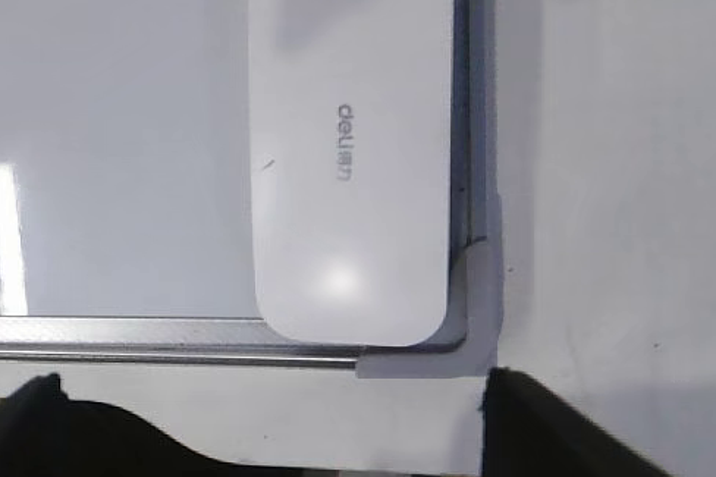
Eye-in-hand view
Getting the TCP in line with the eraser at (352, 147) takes 2.6 cm right and 1.7 cm up.
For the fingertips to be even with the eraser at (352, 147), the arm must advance 11.0 cm.
